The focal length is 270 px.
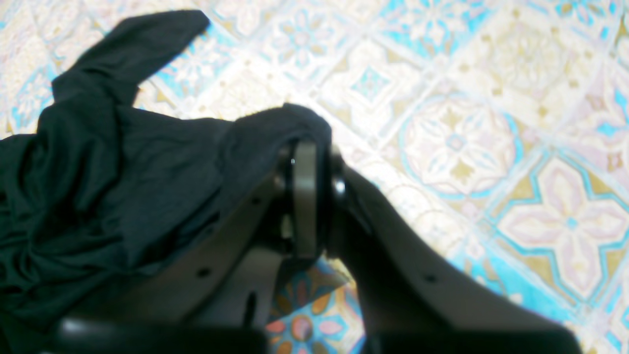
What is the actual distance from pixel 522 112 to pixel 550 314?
14.1 cm

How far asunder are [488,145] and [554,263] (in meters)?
0.089

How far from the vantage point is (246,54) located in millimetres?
279

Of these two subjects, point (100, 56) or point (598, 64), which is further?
point (100, 56)

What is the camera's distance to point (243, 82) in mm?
269

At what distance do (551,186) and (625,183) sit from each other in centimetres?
4.5

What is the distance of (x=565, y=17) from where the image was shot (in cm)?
21.8

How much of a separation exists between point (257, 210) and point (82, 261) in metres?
0.217

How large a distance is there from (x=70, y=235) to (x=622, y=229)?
0.411 m

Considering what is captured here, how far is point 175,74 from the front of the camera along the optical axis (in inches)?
11.49

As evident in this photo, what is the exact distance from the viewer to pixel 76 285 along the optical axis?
21.4 cm

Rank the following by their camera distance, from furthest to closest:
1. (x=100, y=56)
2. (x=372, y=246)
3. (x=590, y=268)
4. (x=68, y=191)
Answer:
(x=100, y=56)
(x=68, y=191)
(x=590, y=268)
(x=372, y=246)

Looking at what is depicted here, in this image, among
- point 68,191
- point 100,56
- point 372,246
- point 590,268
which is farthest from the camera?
point 100,56

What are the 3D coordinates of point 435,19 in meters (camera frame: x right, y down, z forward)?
(0.110, -0.143, 0.243)

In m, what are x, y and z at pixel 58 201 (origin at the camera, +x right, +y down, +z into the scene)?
(-0.217, 0.020, 0.225)

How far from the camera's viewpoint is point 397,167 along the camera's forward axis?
213mm

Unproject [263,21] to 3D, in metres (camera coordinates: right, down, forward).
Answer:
(-0.055, -0.166, 0.287)

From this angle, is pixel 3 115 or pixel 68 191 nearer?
pixel 68 191

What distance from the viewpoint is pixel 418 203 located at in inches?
7.97

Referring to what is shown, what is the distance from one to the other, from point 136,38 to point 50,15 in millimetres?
202

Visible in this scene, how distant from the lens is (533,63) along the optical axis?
0.213 metres

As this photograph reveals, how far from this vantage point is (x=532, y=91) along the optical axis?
207 mm

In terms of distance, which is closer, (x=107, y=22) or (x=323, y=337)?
(x=323, y=337)
